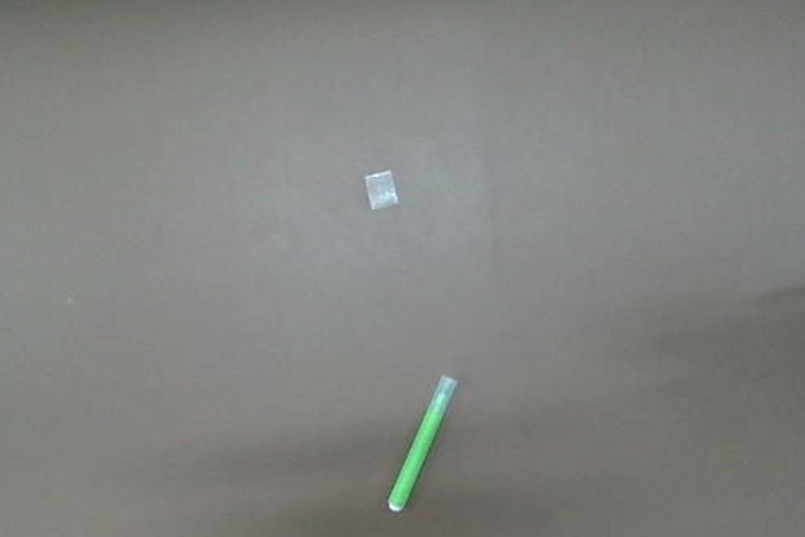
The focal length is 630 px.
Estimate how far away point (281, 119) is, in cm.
55.4
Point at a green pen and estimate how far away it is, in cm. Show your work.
Location: (432, 421)
Endpoints: (393, 511), (450, 378)
Size in the image = √((450 - 393)² + (511 - 378)²) = 145 px
Physical size ≈ 13.1 cm
Depth = focal length · physical size / size in the image = 630 · 13.1 / 145 = 56.9 cm
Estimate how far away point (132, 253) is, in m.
0.573
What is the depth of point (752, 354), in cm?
55.4
